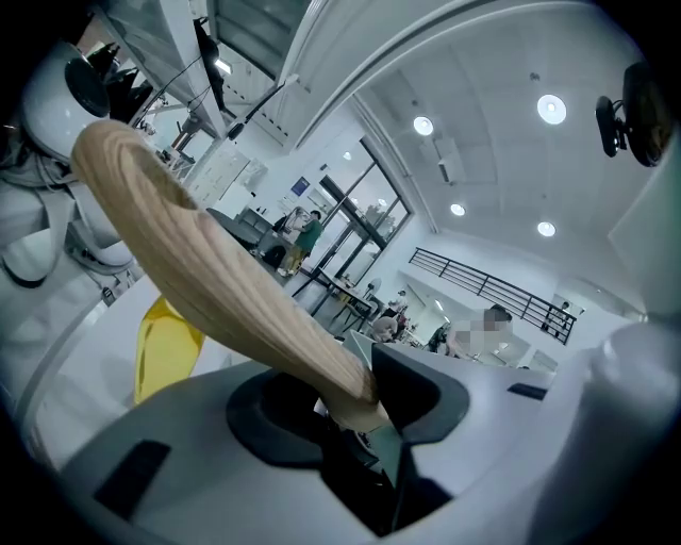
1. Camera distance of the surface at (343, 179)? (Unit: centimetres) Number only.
431.7
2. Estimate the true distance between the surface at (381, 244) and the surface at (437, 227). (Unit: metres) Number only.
2.794
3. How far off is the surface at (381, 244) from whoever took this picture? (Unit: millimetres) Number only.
5859
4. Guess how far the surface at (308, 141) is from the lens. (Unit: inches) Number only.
130.4
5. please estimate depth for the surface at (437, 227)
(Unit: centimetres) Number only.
620.7
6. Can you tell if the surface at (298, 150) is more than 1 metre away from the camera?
yes
